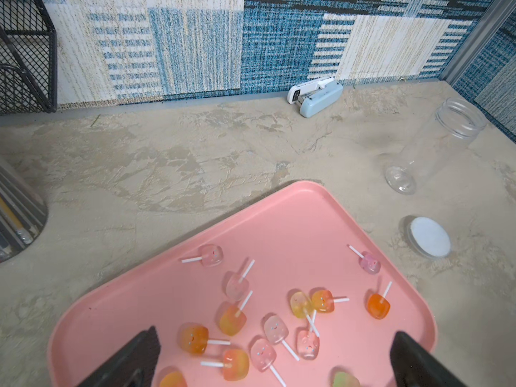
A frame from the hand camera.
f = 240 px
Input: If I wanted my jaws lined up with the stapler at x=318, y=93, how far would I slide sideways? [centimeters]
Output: Best guess: 7.4cm right.
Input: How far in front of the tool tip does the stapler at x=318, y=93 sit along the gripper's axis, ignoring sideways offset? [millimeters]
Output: 380mm from the fingertips.
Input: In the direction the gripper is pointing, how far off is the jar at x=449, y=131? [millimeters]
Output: 226mm or so.
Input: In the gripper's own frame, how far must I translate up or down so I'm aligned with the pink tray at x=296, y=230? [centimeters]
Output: Move 6.3cm down.
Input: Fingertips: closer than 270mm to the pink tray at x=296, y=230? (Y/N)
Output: Y.
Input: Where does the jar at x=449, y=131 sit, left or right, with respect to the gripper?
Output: Hmm, right.
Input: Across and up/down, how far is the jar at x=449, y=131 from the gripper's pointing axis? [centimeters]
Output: The gripper should go 20.5cm right and 3.6cm up.
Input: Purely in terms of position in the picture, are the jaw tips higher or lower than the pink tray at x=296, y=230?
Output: In the picture, the jaw tips appear lower than the pink tray at x=296, y=230.
